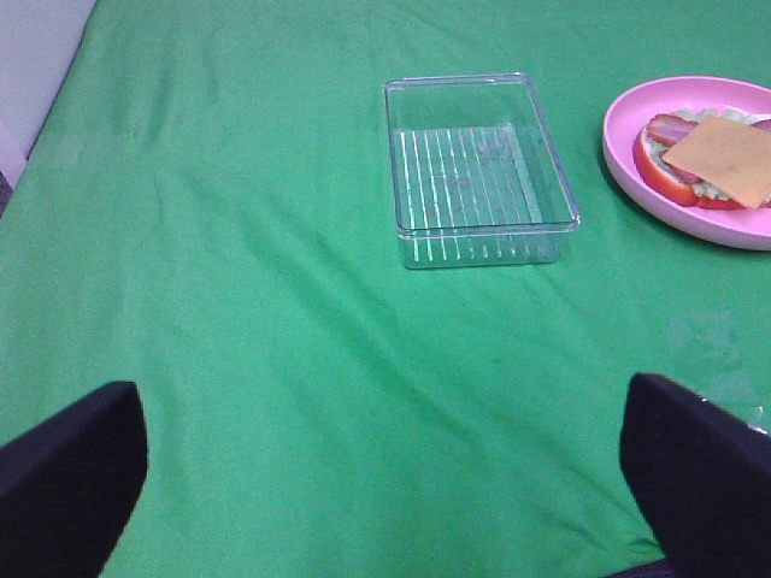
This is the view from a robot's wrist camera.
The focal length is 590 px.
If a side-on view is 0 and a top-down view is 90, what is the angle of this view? about 53 deg
